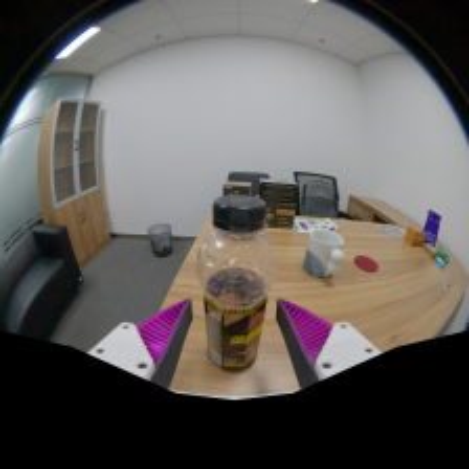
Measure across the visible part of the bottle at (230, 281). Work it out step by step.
Physical size ~ 5.6 cm
Opposite edges: (199, 281), (271, 281)
Size in the image = 271 - 199 = 72 px
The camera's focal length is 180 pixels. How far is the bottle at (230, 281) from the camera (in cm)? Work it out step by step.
Depth = focal length * physical size / size in the image = 180 * 5.6 / 72 = 14.0 cm
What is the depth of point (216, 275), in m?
0.132
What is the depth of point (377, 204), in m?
1.265
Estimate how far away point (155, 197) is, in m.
1.941
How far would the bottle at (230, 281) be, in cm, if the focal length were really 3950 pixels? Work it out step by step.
Depth = focal length * physical size / size in the image = 3950 * 5.6 / 72 = 307.2 cm
